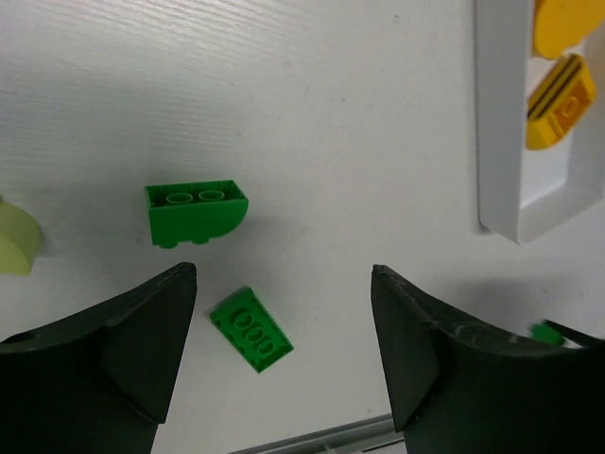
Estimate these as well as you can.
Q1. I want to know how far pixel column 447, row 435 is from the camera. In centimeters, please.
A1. about 7.6 centimeters

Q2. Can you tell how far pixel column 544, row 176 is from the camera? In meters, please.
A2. about 0.318 meters

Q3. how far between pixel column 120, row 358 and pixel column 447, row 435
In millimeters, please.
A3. about 75 millimeters

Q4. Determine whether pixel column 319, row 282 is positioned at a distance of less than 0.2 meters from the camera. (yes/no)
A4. no

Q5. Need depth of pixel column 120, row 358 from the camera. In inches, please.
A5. about 3.5 inches

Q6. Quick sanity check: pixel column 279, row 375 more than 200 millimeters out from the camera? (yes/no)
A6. yes

